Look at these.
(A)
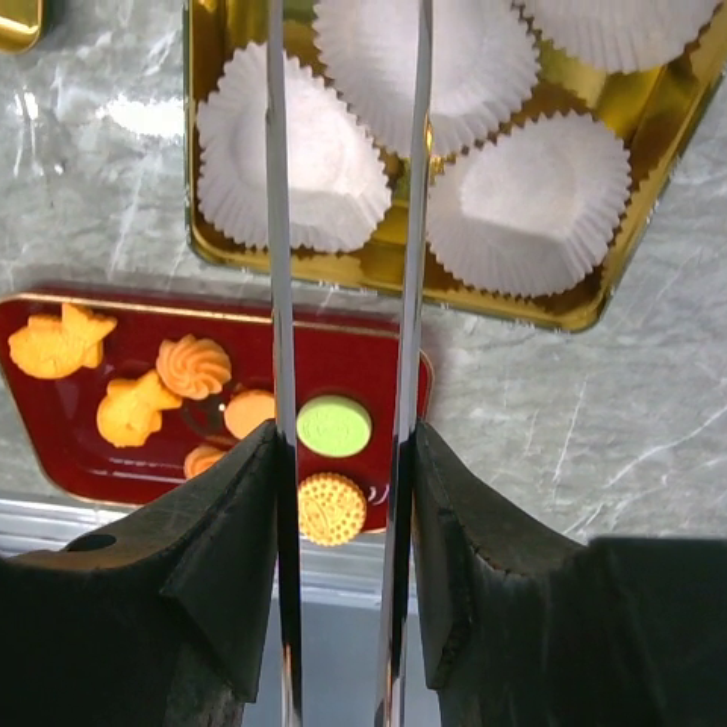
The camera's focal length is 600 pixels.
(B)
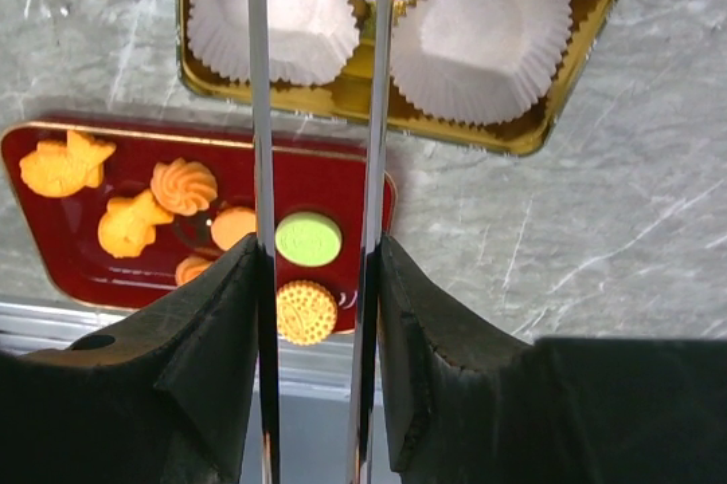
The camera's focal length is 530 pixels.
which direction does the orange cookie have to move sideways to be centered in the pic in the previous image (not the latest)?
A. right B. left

A.

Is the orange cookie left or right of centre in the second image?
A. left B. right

A.

